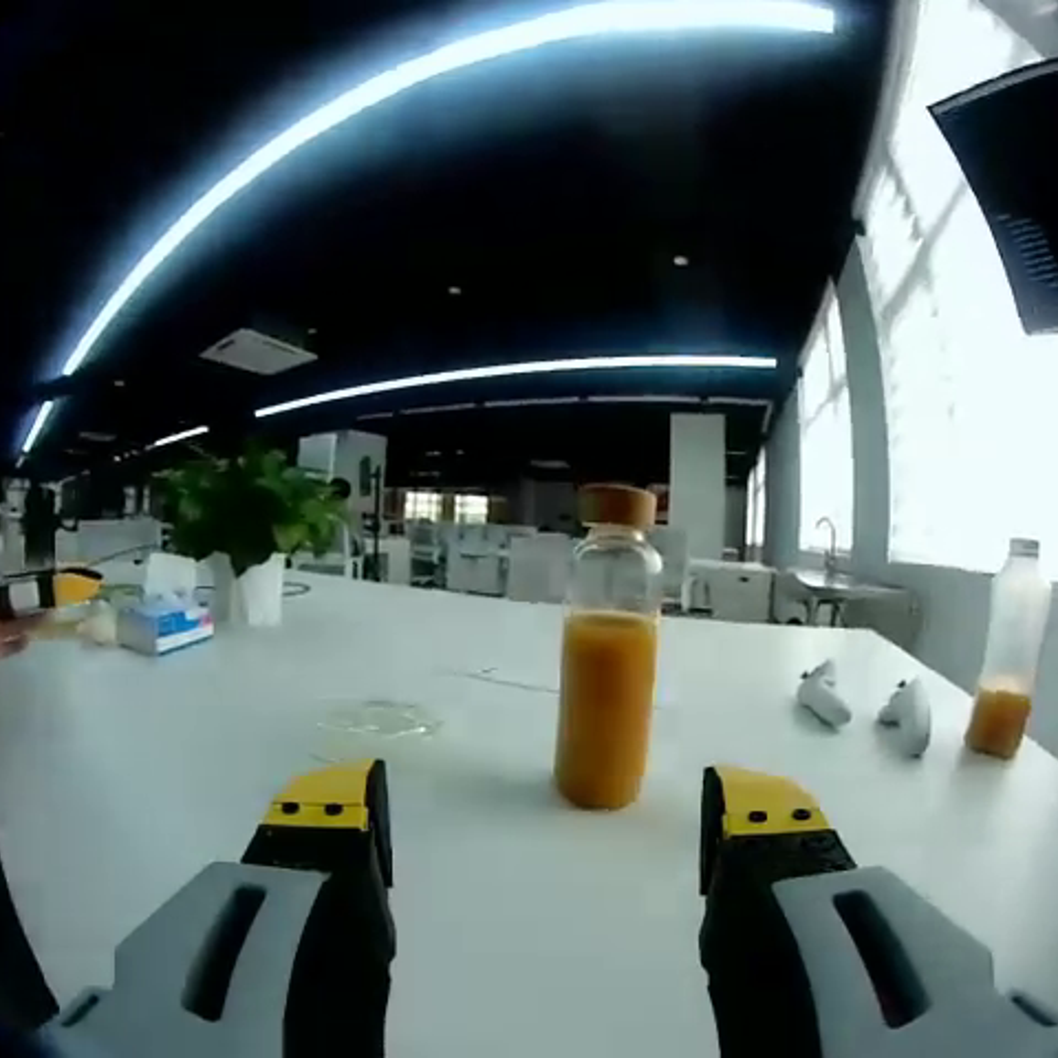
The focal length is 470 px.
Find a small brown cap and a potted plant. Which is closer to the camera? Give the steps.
Small brown cap: pixel (609, 505), depth ~ 29.1 cm
Potted plant: pixel (245, 508), depth ~ 63.1 cm
Depths: 29.1 < 63.1
Answer: small brown cap
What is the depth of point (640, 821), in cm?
27.6
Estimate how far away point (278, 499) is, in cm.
64.2
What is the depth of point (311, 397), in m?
4.68
